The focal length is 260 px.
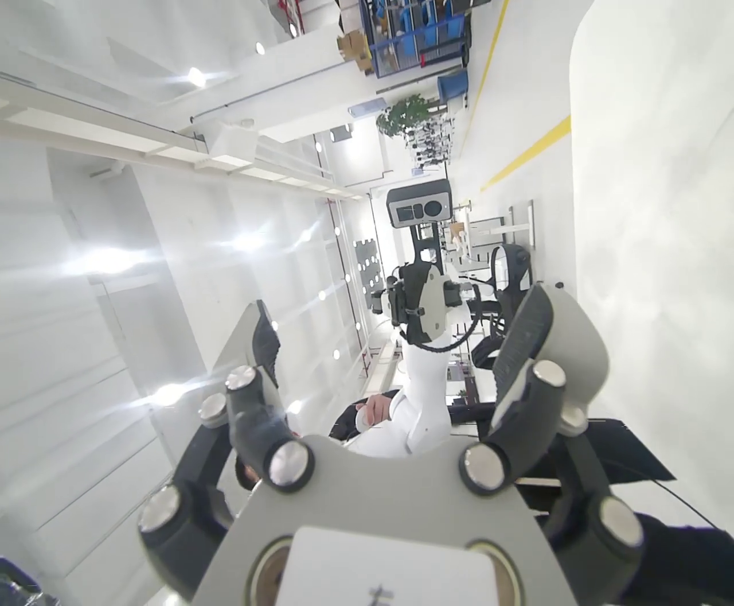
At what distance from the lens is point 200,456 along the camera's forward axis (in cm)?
6.6

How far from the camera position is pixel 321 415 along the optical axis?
19.086 feet

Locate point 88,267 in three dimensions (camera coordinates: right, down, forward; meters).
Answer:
(-3.843, -0.207, 3.257)

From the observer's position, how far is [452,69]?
4432mm

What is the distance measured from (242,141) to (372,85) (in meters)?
2.537

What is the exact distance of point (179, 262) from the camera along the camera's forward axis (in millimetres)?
3978

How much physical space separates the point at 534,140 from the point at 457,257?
1496 mm

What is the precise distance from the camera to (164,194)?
3.996 m

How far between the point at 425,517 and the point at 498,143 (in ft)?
13.557

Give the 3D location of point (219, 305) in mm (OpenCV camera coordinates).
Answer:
(-2934, 383, 4397)

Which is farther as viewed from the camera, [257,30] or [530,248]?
[257,30]

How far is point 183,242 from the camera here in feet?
13.404

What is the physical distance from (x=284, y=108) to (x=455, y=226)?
13.660 ft

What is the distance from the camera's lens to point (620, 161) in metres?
0.326

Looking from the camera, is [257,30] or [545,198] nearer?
[545,198]

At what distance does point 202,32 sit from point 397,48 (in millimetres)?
3302

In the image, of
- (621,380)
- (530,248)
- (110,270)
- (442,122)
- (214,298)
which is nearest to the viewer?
(621,380)

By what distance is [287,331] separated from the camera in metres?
5.462

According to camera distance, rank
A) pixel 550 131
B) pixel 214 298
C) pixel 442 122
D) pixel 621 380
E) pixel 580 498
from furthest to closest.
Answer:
pixel 442 122
pixel 214 298
pixel 550 131
pixel 621 380
pixel 580 498

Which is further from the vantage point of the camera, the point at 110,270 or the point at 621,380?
the point at 110,270

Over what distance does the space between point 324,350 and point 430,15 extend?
6471mm

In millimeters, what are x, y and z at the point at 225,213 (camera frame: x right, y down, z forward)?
(-3094, -1323, 4801)

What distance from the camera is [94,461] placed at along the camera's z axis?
3.132 metres
